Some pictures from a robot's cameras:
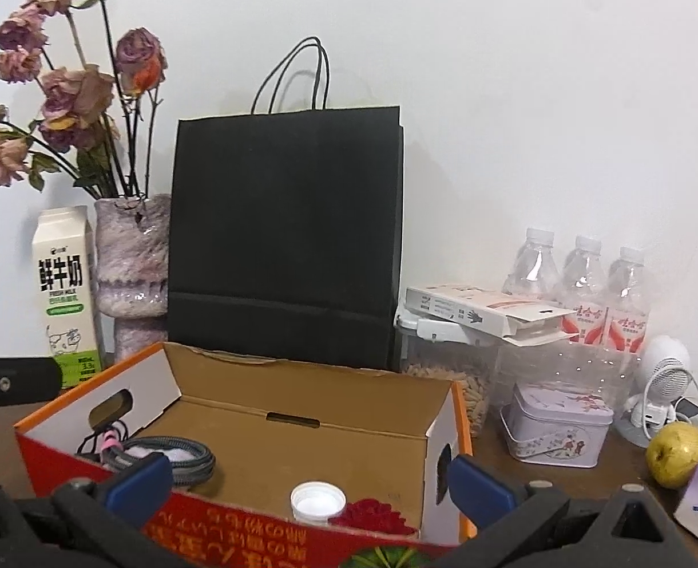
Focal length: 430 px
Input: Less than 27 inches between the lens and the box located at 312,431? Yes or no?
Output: yes
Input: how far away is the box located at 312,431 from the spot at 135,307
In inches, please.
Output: 9.8
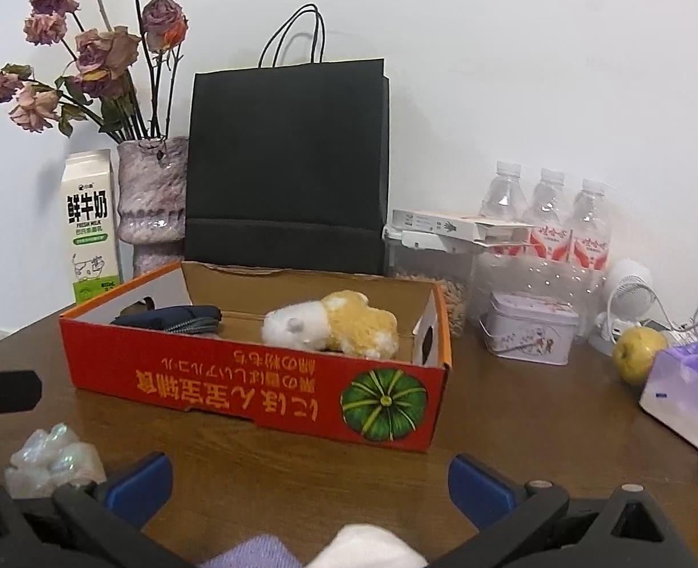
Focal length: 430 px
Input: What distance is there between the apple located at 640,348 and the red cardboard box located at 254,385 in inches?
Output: 16.0
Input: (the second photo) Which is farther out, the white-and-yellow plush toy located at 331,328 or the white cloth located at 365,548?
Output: white-and-yellow plush toy
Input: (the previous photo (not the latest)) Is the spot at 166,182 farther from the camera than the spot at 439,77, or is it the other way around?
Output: spot at 166,182
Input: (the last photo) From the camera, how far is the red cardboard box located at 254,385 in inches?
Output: 11.4
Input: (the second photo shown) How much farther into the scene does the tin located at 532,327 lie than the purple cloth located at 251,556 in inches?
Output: 10.8
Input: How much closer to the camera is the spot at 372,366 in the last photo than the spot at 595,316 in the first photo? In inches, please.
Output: 6.0
